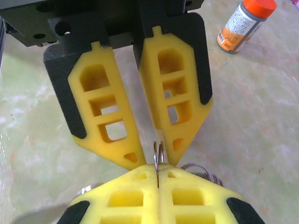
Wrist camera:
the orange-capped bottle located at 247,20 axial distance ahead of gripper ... 315 mm
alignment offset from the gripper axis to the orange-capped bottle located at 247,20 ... right 155 mm and up 20 mm
